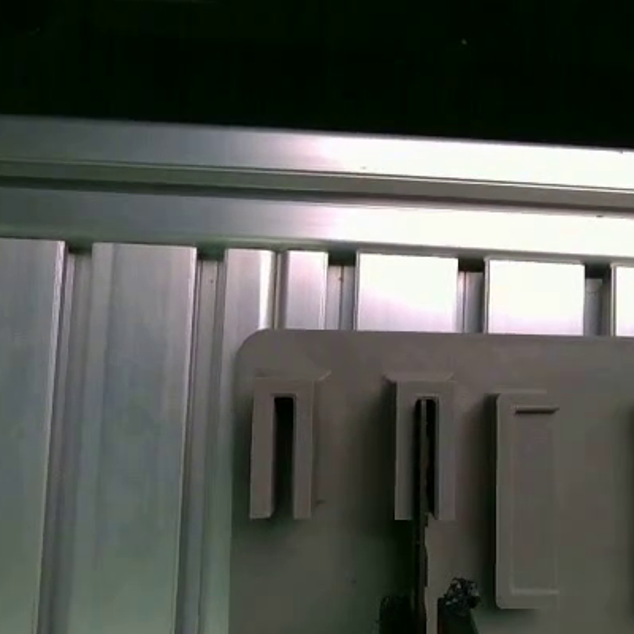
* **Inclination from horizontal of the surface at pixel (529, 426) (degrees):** 5 deg
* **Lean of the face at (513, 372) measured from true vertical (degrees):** 88 deg
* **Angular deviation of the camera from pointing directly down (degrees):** 7 deg
